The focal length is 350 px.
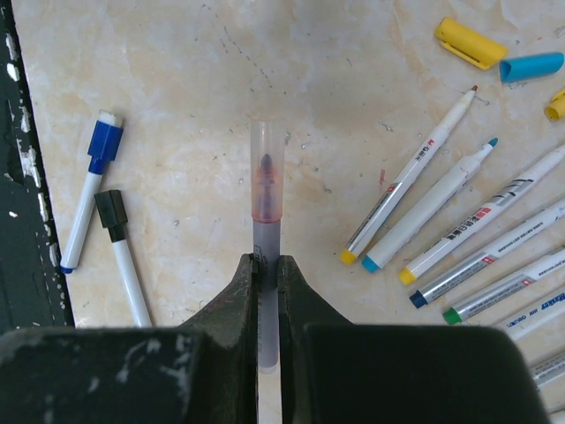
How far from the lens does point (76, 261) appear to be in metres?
0.231

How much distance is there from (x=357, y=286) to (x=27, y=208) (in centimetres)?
23.0

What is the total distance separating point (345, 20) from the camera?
21.3 cm

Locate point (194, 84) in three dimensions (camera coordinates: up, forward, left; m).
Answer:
(0.084, 0.222, 0.056)

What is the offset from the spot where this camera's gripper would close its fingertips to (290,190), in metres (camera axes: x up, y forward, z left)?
(0.036, 0.074, -0.009)

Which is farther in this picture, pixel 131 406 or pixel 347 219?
pixel 347 219

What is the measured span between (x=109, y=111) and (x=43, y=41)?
0.063 m

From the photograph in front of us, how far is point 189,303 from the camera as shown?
234mm

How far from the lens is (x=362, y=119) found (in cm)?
21.7

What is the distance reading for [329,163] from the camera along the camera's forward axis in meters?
0.220

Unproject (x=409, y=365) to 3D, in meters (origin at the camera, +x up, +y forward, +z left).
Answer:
(-0.014, 0.032, -0.012)

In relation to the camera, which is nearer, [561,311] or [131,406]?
[131,406]

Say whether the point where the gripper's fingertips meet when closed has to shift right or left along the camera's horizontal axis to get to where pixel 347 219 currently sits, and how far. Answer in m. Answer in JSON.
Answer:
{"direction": "right", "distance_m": 0.045}

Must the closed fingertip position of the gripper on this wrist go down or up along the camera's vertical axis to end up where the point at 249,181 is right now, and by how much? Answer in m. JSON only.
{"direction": "up", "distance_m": 0.042}

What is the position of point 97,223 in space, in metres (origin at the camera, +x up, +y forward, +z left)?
(-0.006, 0.233, 0.125)

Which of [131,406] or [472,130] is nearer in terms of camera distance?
[131,406]

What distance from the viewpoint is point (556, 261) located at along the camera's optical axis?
207 mm

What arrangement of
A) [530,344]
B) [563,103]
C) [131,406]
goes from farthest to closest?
1. [530,344]
2. [563,103]
3. [131,406]

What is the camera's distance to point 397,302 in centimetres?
22.5

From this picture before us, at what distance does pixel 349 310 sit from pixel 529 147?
151 mm

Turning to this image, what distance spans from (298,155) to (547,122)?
0.154 m

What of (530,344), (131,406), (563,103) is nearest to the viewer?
(131,406)

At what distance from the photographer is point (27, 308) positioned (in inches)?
9.45

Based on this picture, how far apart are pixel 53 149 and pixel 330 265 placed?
0.661ft

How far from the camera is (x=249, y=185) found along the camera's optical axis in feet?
0.738

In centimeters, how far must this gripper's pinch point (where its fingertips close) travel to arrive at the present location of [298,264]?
8.0

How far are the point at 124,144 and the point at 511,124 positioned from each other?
0.246 meters
